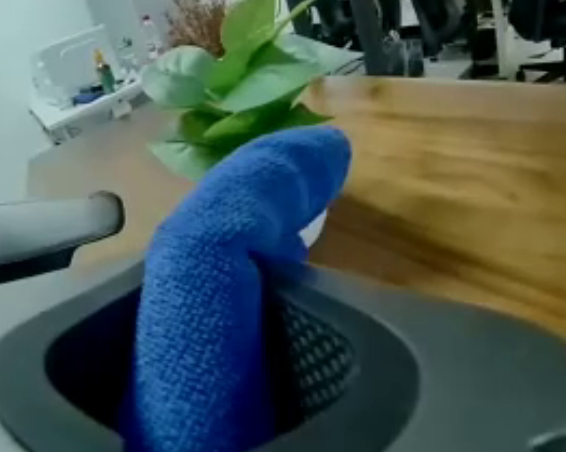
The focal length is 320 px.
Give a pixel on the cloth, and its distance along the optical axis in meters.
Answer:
(219,288), 0.083 meters

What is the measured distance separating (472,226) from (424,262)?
5.1 centimetres

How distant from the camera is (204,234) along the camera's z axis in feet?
0.277

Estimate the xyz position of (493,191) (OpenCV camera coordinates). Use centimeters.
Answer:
(17.9, -1.8, 26.7)

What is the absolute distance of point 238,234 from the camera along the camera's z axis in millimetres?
90

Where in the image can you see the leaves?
(234, 72)

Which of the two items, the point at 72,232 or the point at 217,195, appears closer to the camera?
the point at 217,195

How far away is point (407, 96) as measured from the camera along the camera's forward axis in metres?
0.441

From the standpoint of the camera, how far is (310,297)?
8.7 cm

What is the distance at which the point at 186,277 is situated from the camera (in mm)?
80

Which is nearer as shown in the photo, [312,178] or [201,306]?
[201,306]

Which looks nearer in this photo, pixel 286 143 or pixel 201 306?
pixel 201 306

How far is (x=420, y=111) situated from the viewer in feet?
1.314

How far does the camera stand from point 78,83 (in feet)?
3.165

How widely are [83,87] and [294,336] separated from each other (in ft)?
4.132

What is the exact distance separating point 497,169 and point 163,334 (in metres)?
0.311

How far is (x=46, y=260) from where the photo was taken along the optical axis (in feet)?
0.518

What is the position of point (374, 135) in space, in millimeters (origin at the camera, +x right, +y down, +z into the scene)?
(115, -104, 390)

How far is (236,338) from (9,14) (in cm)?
217.5
